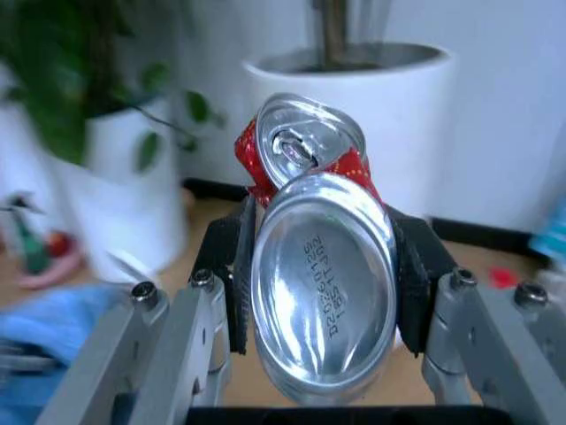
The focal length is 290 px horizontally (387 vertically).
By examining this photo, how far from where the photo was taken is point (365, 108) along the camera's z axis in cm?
44.2

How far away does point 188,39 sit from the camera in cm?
114.4

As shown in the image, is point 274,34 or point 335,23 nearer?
point 335,23

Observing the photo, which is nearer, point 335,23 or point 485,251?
point 335,23

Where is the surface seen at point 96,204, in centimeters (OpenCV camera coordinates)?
(-55.1, -2.7, 84.7)

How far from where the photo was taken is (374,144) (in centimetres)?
46.4

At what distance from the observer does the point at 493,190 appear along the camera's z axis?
0.905 m

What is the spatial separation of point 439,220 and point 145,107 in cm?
100.3

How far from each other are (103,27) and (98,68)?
0.088 m

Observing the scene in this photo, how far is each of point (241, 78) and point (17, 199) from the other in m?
0.839

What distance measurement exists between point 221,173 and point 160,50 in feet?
1.537

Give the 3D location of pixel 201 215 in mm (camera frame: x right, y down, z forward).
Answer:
(-348, -1, 1248)

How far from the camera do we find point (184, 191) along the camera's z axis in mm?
1275

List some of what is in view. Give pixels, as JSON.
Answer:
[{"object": "crushed red-and-silver drink can", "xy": [318, 266]}]

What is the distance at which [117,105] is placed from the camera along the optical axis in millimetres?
856

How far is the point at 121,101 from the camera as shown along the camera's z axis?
862 mm

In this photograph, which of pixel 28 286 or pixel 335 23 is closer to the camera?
pixel 335 23

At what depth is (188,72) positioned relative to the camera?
1199 mm
